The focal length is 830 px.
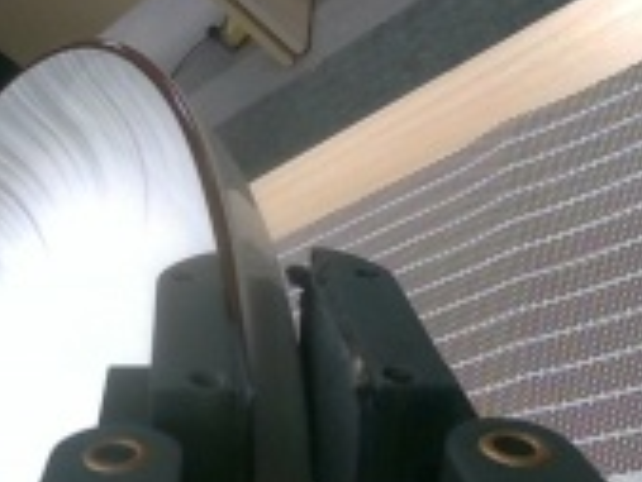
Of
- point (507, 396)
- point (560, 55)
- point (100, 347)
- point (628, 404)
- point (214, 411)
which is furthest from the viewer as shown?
point (560, 55)

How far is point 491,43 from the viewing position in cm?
142.1

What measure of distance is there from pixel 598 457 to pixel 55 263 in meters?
0.168

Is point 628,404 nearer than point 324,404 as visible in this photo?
No

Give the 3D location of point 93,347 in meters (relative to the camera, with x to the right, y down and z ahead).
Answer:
(-0.054, 0.025, 0.190)

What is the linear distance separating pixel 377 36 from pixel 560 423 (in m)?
1.460

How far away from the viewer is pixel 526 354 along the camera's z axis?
29.1cm

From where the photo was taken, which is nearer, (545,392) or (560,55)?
(545,392)

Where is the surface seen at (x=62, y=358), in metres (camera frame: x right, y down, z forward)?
(-0.063, 0.029, 0.195)

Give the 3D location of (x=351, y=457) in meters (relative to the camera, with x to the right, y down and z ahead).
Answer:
(0.003, 0.020, 0.076)

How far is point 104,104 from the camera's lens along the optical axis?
0.576ft

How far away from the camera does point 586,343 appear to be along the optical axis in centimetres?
28.0

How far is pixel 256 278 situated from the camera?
9.7cm

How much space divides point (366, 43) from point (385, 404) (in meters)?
1.650

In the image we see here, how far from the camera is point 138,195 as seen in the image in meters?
0.175

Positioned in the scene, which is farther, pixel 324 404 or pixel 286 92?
pixel 286 92

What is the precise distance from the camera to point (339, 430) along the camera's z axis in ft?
0.262

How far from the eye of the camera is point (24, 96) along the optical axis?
188 millimetres

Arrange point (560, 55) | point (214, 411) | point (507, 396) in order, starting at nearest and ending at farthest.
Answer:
point (214, 411)
point (507, 396)
point (560, 55)

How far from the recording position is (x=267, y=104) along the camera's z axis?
1795mm

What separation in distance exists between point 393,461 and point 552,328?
0.227 meters

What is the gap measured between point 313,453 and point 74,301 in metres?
0.119

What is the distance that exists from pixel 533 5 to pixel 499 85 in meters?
1.111
